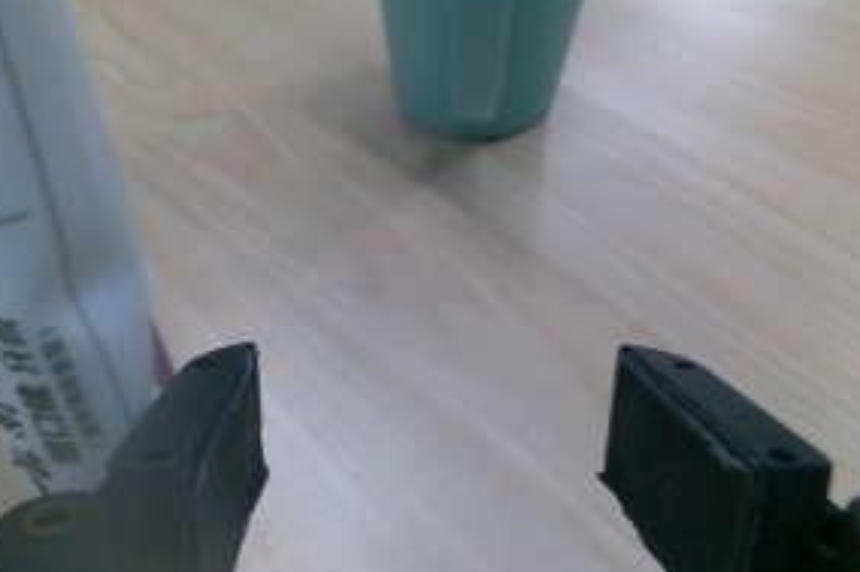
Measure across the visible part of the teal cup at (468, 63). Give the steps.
Real span ≈ 6.5 cm
Endpoints: (392, 63), (564, 63)
Apparent span = 564 - 392 = 172 px
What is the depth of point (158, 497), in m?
0.069
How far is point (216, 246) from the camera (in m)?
0.239
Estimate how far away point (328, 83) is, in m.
0.298
